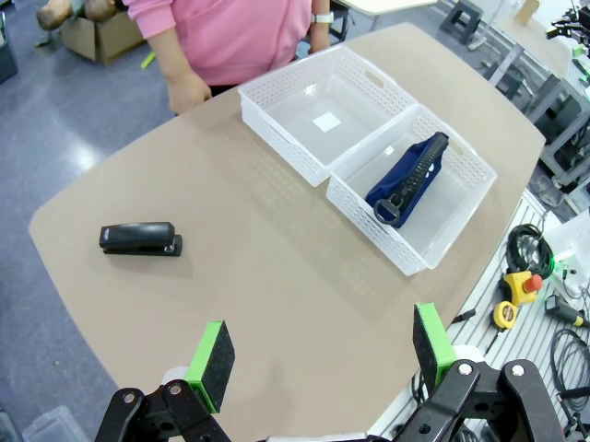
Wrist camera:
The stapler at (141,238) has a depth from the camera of 0.417 m.
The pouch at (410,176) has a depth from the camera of 0.492 m.
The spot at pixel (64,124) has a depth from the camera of 1.574 m.
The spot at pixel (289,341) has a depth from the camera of 0.444 m.
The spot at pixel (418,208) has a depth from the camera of 0.586 m.
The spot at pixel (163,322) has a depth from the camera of 0.420 m.
